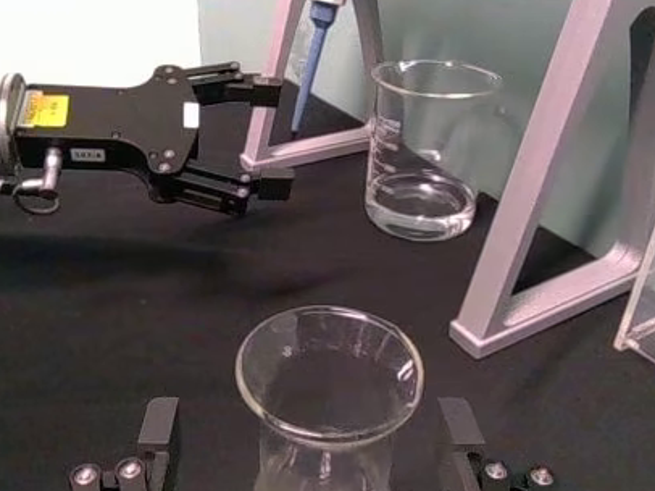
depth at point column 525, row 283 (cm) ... 45.1
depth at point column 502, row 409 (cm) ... 34.7
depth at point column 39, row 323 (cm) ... 38.1
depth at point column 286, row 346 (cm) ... 17.8
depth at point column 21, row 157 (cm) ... 32.8
